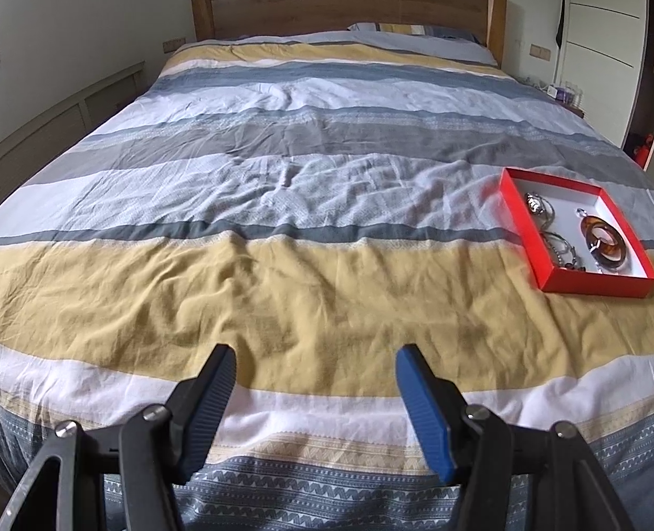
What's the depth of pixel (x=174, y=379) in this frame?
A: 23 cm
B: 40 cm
A

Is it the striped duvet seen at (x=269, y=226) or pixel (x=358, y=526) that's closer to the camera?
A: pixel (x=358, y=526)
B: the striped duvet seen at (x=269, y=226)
A

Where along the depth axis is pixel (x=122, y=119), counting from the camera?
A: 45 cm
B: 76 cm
B

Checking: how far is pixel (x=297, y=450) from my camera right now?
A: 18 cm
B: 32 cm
A

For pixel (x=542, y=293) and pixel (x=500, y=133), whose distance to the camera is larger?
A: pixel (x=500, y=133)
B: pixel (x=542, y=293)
A

